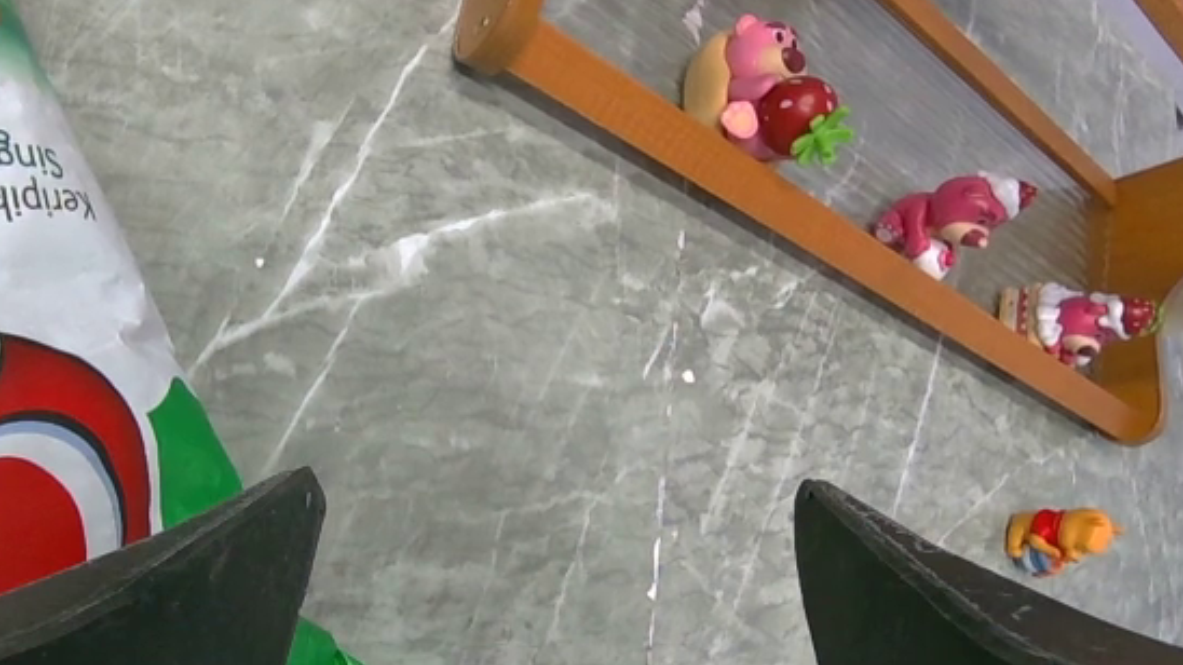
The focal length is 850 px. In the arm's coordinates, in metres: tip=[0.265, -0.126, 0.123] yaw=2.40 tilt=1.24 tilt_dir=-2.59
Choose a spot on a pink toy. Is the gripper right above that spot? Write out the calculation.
Pink toy: at (957, 214)
Spot straight below the gripper: (314, 537)
Offset right in the image ≈ 0.270 m
Offset up in the image ≈ 0.163 m
Image right, in the arm's axes = (cos(yaw), sin(yaw)) = (cos(2.40), sin(2.40)) = (-0.737, 0.675)
Image up, in the arm's axes = (-sin(yaw), cos(yaw)) = (-0.675, -0.737)
Move = offset right · image right + offset up · image up = 0.270 · (-0.737, 0.675) + 0.163 · (-0.675, -0.737) = (-0.309, 0.062) m
Goal = tip + move = (0.265, -0.126) + (-0.309, 0.062) = (-0.044, -0.064) m
Length of the move = √((-0.309)² + 0.062²) = 0.315 m
Lined up (within 0.02 m)? 0.315 ≥ 0.02, so no
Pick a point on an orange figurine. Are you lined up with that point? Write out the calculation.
Orange figurine: at (1048, 540)
Spot straight below the gripper: (314, 537)
Offset right in the image ≈ 0.379 m
Offset up in the image ≈ 0.020 m
Image right, in the arm's axes = (cos(yaw), sin(yaw)) = (cos(2.40), sin(2.40)) = (-0.737, 0.675)
Image up, in the arm's axes = (-sin(yaw), cos(yaw)) = (-0.675, -0.737)
Move = offset right · image right + offset up · image up = 0.379 · (-0.737, 0.675) + 0.020 · (-0.675, -0.737) = (-0.293, 0.241) m
Goal = tip + move = (0.265, -0.126) + (-0.293, 0.241) = (-0.028, 0.115) m
Length of the move = √((-0.293)² + 0.241²) = 0.379 m
Lined up (within 0.02 m)? 0.379 ≥ 0.02, so no
